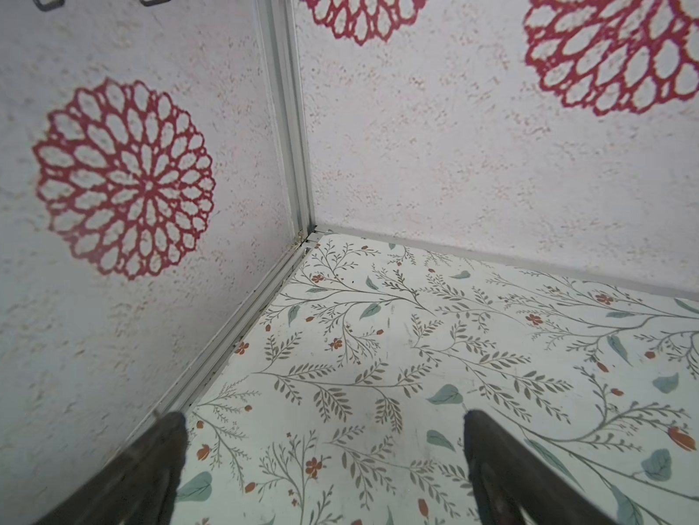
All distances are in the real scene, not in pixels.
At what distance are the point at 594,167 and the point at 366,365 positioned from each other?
0.339 m

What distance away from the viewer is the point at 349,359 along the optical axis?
0.311 metres

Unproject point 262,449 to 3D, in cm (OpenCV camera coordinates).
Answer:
(-7.6, 15.0, 24.8)

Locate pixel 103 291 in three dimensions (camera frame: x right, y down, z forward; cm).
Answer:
(-22.4, 2.4, 25.1)

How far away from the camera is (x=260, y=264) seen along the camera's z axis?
467mm

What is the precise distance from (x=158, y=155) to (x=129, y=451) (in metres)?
0.288

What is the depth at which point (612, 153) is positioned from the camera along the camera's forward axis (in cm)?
34.9

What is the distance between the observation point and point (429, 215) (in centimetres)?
46.4

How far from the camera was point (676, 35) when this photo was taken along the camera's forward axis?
287 millimetres

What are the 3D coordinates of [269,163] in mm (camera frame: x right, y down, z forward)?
(-127, -143, 445)

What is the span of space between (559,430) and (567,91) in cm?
31.6

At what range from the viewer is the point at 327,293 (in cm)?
38.6

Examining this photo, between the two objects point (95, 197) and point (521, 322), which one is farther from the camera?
point (521, 322)

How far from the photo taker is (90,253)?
23.5cm

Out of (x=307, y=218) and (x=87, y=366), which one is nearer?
(x=87, y=366)

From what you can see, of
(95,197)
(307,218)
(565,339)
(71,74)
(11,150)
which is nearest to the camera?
(11,150)

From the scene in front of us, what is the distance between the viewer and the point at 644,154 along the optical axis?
0.342 m

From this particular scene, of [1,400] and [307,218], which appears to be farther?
[307,218]

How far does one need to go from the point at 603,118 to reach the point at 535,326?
221mm

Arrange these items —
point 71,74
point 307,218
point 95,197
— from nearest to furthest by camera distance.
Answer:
point 71,74 < point 95,197 < point 307,218

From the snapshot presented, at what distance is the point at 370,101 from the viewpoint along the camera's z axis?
404 mm

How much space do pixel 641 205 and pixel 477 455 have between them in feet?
1.395

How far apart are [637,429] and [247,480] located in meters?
0.318
